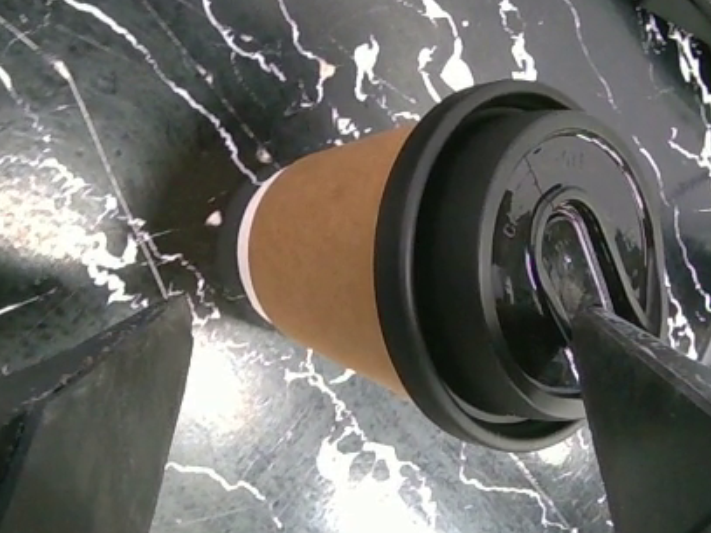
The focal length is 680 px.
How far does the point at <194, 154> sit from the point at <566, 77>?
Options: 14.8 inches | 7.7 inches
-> 7.7 inches
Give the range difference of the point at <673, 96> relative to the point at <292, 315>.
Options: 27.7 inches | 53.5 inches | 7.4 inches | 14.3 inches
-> 7.4 inches
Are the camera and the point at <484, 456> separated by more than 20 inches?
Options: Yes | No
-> No
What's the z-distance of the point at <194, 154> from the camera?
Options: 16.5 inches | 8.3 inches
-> 8.3 inches
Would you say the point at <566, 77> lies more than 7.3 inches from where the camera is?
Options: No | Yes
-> Yes
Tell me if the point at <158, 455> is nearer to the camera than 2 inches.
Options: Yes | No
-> No
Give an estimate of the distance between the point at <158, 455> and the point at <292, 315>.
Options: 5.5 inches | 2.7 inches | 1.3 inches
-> 2.7 inches
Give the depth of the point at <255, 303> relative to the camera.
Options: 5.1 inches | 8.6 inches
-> 8.6 inches
